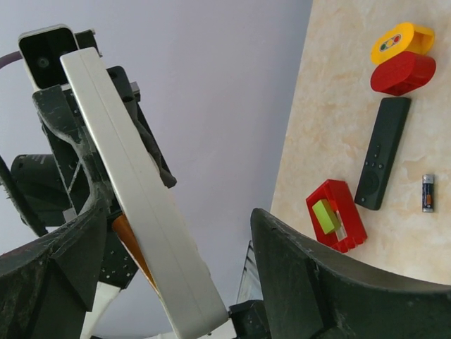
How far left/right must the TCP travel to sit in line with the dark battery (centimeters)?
right: 27.9
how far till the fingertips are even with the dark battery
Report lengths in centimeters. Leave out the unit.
13.2
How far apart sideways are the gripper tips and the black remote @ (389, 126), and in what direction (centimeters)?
right: 27.1
